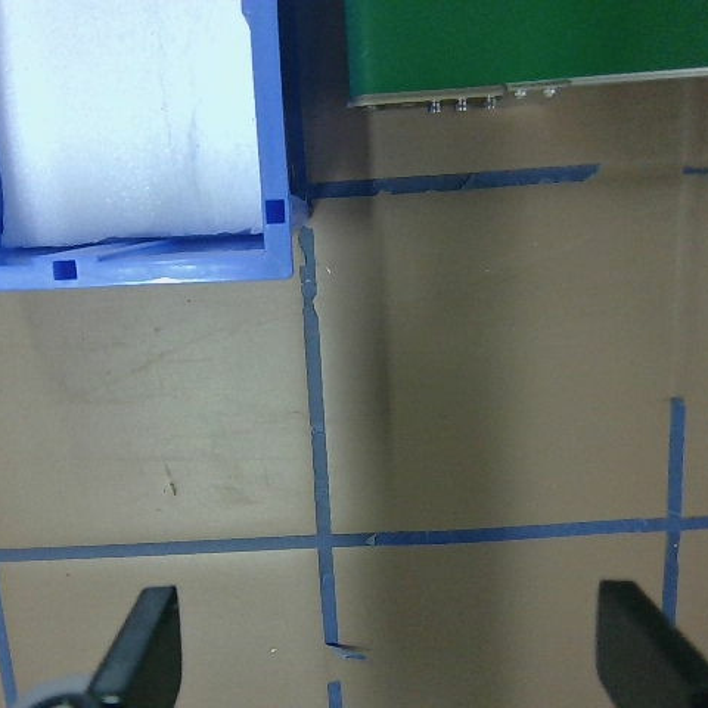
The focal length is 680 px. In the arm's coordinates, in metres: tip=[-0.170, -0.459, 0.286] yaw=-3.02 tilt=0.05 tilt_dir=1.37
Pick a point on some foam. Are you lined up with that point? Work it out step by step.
Foam: at (121, 99)
Going straight down, the gripper lands at: (358, 371)
Error right in the image ~ -0.135 m
Error up in the image ~ 0.168 m
Image right, in the arm's axes = (cos(yaw), sin(yaw)) = (cos(-3.02), sin(-3.02)) = (-0.993, -0.121)
Image up, in the arm's axes = (-sin(yaw), cos(yaw)) = (0.121, -0.993)
Move = error right * image right + error up * image up = -0.135 * (-0.993, -0.121) + 0.168 * (0.121, -0.993) = (0.154, -0.150) m
Target = tip + move = (-0.170, -0.459) + (0.154, -0.150) = (-0.016, -0.609) m
Length of the move = sqrt(0.154**2 + (-0.150)**2) = 0.215 m
Lined up (within 0.02 m)? 0.215 >= 0.02, so no
